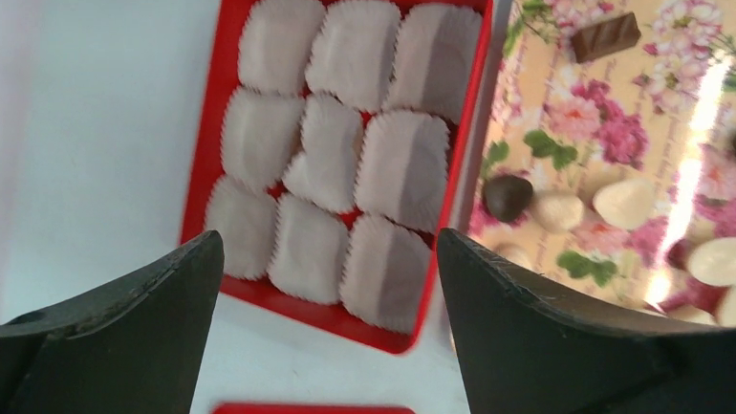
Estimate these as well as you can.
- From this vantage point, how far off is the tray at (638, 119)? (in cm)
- In this image, the depth of the tray at (638, 119) is roughly 27.3 cm.
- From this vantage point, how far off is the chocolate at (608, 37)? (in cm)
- In this image, the depth of the chocolate at (608, 37) is roughly 26.8 cm.
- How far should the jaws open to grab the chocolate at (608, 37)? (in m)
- Side to side, the width of the chocolate at (608, 37) is about 0.022 m.
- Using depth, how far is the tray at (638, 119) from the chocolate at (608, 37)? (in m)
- distance from the tray at (638, 119) to the chocolate at (608, 37) is roughly 0.058 m
